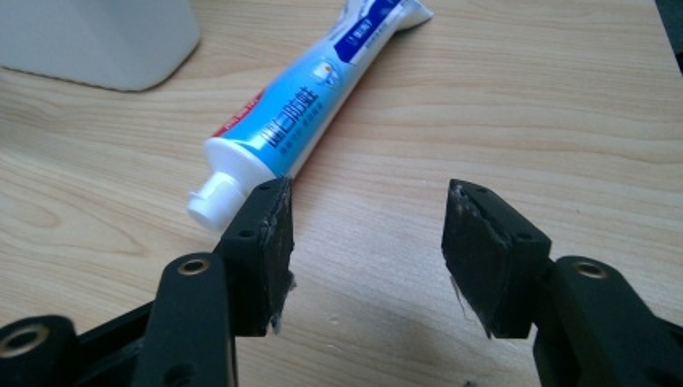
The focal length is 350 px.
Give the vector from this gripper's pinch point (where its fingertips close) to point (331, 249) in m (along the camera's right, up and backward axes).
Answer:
(-0.013, -0.016, -0.033)

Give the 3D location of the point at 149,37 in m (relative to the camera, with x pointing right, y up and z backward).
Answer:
(-0.106, 0.086, -0.192)

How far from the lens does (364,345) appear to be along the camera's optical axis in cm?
12.3

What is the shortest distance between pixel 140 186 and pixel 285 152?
0.08m

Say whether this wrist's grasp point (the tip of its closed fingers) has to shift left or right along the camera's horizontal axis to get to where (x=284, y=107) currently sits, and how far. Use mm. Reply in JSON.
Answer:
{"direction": "left", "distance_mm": 32}

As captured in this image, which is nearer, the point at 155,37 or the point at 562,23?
the point at 155,37

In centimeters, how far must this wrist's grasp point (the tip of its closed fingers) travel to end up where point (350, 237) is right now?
3.7

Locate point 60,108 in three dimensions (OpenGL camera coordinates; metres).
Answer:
(-0.167, 0.050, -0.207)

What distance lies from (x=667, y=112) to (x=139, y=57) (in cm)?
27.9

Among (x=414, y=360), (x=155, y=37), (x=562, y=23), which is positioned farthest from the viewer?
(x=562, y=23)

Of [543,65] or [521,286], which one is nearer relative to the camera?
[521,286]

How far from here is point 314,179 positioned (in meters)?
0.17

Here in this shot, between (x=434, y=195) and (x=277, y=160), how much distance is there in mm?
71

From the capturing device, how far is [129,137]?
0.19m

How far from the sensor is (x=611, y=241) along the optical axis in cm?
14.0

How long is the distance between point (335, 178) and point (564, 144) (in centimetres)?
11.2

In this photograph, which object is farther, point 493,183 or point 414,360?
point 493,183

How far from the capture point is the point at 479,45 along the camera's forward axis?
216mm

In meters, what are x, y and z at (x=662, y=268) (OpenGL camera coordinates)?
(0.122, -0.029, -0.132)

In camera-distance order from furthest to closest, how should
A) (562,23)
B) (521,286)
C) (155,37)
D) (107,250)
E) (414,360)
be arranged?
(562,23), (155,37), (107,250), (414,360), (521,286)

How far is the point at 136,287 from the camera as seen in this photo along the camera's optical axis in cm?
14.0

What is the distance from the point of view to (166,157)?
180 mm

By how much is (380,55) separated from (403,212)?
0.371 feet

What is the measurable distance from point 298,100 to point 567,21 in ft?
0.65

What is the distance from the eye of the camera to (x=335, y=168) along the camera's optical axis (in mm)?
169

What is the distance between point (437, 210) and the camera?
0.15 m

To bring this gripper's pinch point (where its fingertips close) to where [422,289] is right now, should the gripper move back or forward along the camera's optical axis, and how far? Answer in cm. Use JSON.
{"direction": "forward", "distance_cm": 2.1}
